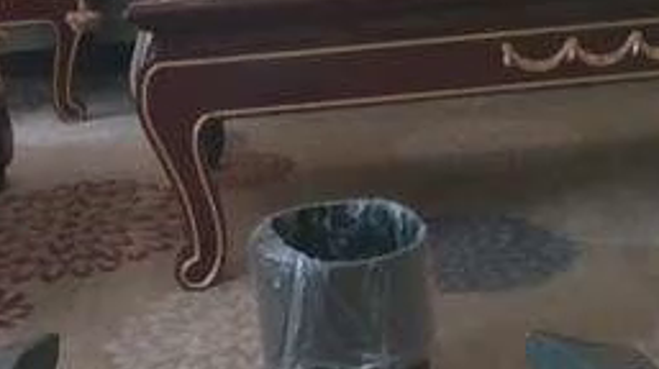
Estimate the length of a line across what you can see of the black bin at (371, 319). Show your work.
True size: about 20.5 cm
Edge pixels: (262, 327), (431, 315)
Size in the image = sqrt((431 - 262)^2 + (327 - 315)^2) = 169 px
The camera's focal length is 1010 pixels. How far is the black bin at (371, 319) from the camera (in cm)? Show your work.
Distance = focal length * true size / size in the image = 1010 * 20.5 / 169 = 122.5 cm
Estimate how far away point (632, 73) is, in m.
1.595
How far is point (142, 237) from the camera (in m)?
2.041
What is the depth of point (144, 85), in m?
1.580
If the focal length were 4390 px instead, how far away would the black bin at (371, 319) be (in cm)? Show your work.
Distance = focal length * true size / size in the image = 4390 * 20.5 / 169 = 532.5 cm
